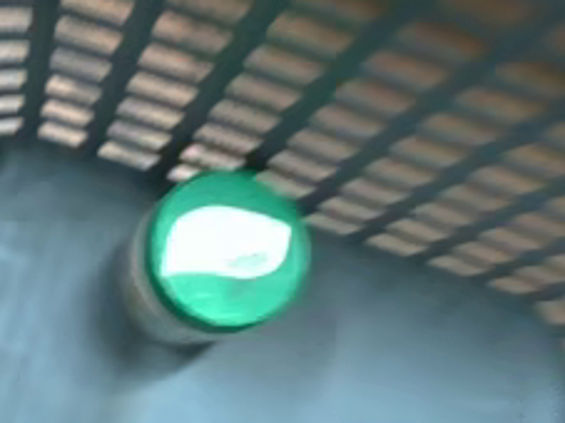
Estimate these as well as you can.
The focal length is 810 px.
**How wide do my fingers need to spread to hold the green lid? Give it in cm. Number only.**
6.5

